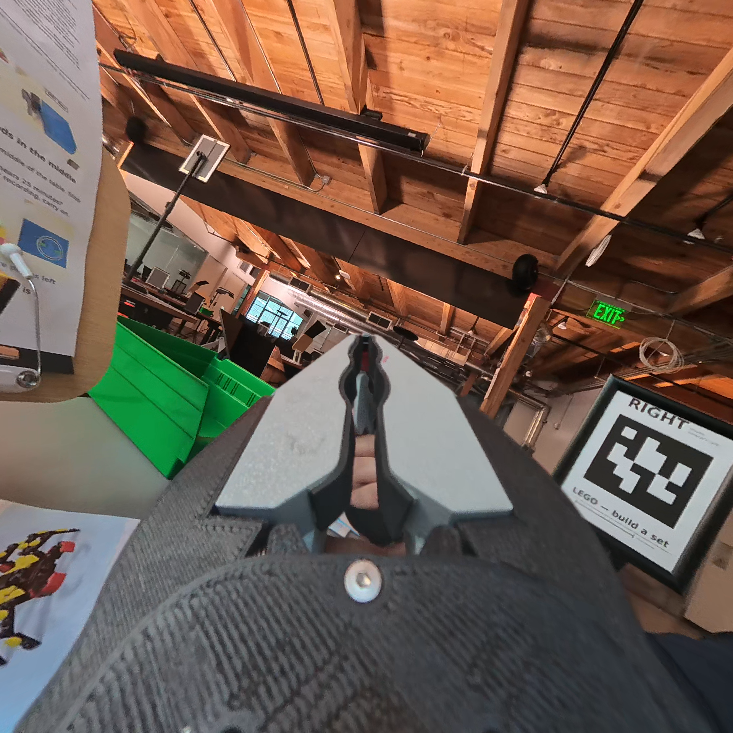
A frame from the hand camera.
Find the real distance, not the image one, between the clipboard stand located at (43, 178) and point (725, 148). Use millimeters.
Roughly 3490 millimeters.
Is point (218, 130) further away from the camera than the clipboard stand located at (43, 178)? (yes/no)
yes
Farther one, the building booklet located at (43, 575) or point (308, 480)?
The building booklet located at (43, 575) is more distant.
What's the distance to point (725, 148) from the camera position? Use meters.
I'd say 2.067 meters.
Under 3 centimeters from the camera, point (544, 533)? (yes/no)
no
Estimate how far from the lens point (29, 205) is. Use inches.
Around 8.8 inches.
